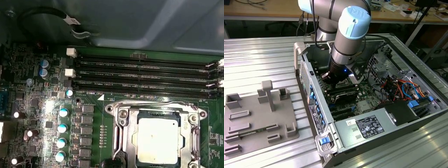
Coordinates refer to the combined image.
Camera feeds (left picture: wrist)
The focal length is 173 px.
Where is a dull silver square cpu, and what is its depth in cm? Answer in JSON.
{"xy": [158, 141], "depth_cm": 16.1}
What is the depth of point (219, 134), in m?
0.170
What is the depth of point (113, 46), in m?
0.180
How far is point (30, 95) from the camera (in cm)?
17.2
